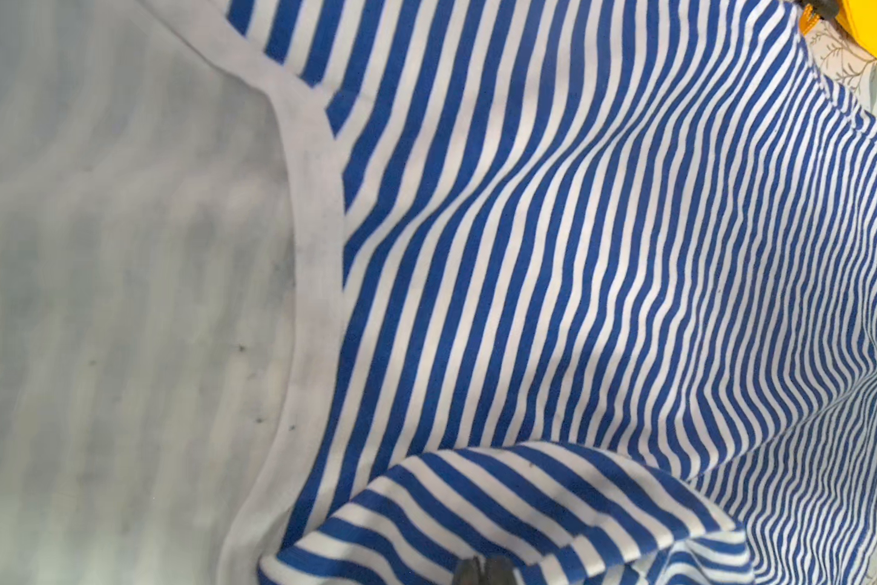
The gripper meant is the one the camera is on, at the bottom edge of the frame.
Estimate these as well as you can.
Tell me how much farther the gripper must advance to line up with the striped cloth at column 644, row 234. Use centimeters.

10.3 cm

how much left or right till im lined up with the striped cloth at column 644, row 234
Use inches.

Right 2.3 in

